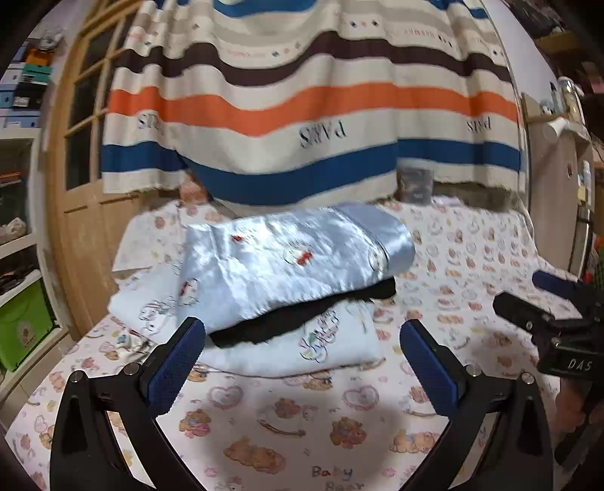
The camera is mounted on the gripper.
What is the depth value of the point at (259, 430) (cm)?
about 15.3cm
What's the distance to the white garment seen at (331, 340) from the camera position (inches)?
about 7.6in
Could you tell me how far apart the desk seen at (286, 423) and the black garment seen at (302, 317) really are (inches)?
about 4.0in
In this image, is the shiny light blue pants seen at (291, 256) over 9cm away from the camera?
yes
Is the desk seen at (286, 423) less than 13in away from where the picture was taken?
yes
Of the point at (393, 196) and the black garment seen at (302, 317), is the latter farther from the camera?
no
